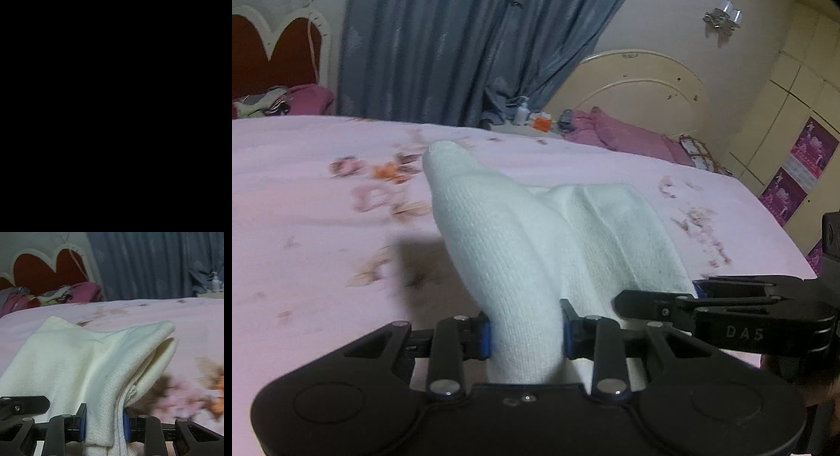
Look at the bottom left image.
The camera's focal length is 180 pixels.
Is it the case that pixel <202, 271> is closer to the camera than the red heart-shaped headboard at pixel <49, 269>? Yes.
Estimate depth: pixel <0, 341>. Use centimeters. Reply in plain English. The z-distance from the camera to pixel <0, 341> is 52.6 cm.
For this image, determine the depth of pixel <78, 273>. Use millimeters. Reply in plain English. The z-distance from the camera to pixel <78, 273> is 1626 mm.
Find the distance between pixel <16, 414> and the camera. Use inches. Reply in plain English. From the viewpoint of this photo, pixel <16, 414> is 5.4 in away.
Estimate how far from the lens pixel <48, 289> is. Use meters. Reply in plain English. The distance between the lens and pixel <48, 289> is 1.806 m.
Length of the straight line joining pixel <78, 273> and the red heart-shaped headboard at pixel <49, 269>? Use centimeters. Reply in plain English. distance from pixel <78, 273> to the red heart-shaped headboard at pixel <49, 269> is roughly 33.6 cm
